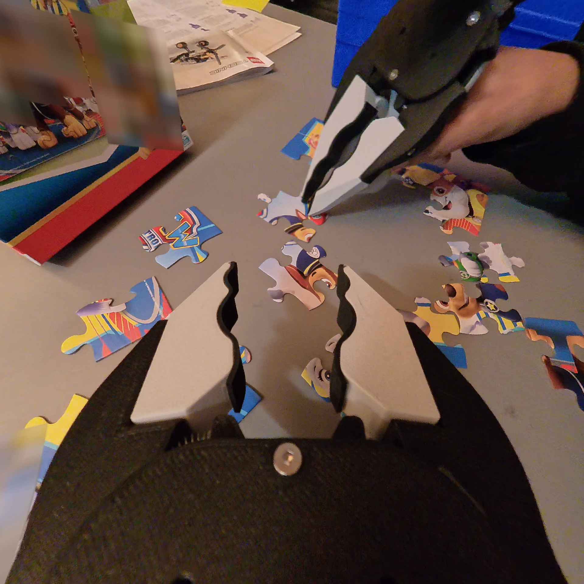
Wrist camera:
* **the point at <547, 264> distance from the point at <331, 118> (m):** 0.25
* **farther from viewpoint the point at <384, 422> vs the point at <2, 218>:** point at <2, 218>
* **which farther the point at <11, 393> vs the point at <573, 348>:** point at <573, 348>
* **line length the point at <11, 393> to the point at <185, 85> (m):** 0.38
